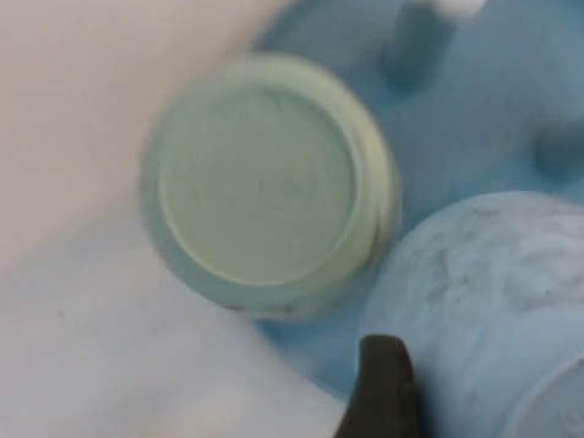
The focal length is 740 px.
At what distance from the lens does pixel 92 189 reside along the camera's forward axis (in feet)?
1.106

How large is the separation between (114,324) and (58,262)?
0.125ft

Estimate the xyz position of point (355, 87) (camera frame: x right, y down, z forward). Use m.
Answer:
(0.028, -0.058, 0.321)

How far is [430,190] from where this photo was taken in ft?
1.048

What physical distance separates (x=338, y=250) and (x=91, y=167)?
20.6cm

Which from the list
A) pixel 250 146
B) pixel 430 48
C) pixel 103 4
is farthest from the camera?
pixel 103 4

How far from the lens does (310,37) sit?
0.320 m

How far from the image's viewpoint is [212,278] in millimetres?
161

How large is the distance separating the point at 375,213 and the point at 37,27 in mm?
236

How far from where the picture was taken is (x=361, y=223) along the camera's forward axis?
0.522ft

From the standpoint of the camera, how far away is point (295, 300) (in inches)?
6.38

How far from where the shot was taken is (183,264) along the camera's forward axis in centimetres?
16.2

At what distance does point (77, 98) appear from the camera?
0.337 metres

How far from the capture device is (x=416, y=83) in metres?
0.315

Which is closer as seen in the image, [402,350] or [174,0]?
[402,350]

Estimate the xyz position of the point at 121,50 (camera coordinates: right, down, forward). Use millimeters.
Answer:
(-76, -75, 334)

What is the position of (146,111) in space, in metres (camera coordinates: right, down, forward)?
(-0.065, -0.048, 0.334)

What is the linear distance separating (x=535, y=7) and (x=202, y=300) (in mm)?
193

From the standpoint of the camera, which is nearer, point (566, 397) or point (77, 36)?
point (566, 397)

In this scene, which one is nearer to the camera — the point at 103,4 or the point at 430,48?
the point at 430,48

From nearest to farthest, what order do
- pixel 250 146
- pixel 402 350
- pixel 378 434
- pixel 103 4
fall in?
pixel 378 434 < pixel 402 350 < pixel 250 146 < pixel 103 4

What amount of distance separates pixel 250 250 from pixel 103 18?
0.213 m
